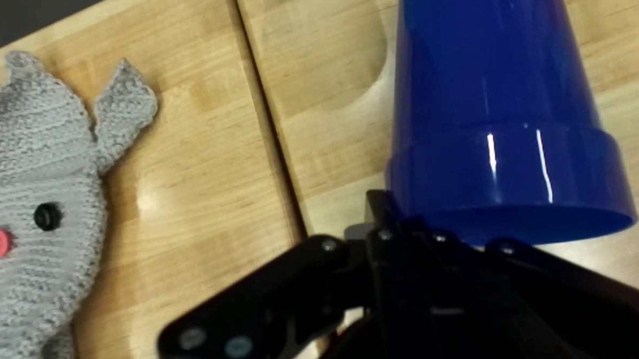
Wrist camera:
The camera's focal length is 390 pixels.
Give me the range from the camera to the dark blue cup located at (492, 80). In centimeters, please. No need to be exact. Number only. 13
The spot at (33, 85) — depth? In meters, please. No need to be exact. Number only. 0.28
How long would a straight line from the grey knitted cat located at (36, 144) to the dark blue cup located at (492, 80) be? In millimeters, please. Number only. 298
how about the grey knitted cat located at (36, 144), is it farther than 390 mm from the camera no
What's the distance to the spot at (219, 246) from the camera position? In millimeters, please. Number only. 242
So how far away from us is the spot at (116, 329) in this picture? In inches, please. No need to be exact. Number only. 10
